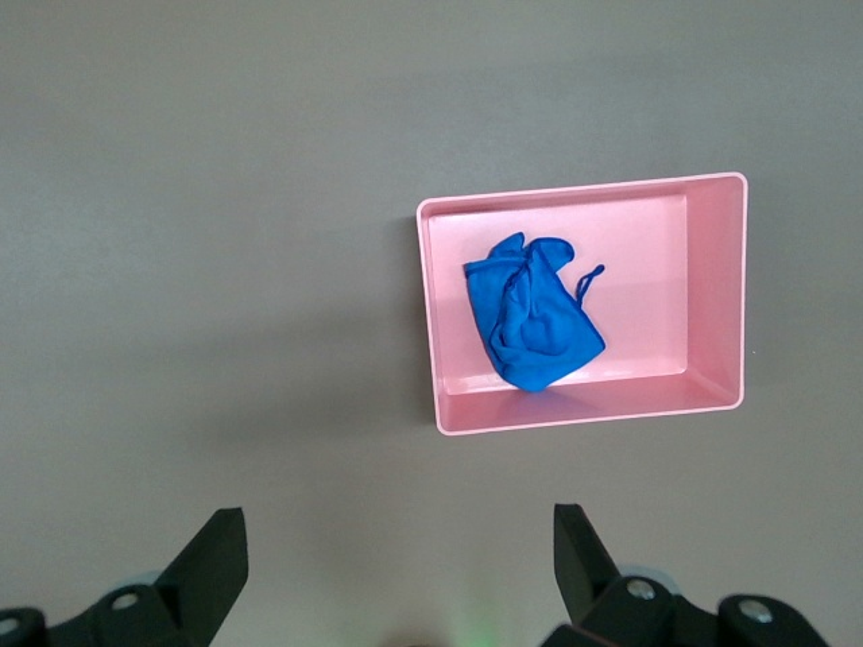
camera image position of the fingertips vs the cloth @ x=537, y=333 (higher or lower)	Lower.
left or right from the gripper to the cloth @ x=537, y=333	Right.
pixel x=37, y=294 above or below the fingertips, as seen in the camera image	Above.
